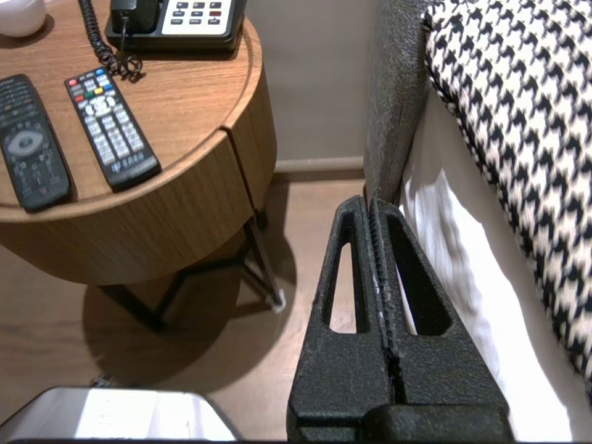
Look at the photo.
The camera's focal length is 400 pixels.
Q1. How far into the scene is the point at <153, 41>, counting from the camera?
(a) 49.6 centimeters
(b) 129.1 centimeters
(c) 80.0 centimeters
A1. a

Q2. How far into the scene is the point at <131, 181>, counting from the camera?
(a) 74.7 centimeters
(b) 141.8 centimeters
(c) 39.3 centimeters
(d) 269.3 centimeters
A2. c

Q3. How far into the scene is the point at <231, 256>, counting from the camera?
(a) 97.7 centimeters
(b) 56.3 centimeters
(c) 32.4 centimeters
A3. a

